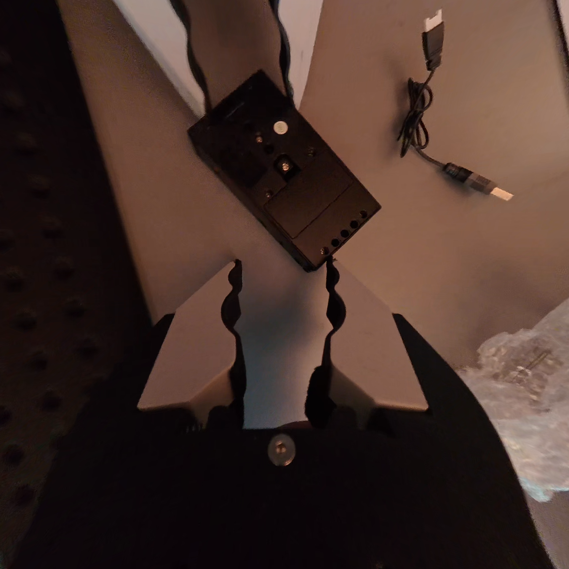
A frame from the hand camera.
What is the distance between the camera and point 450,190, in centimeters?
17.4 centimeters.
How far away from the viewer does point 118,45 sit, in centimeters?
14.7 centimeters.
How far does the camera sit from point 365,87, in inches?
6.6 inches.
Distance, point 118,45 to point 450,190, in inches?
9.4 inches.
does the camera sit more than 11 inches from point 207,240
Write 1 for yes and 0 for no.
0
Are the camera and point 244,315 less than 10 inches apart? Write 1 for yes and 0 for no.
1
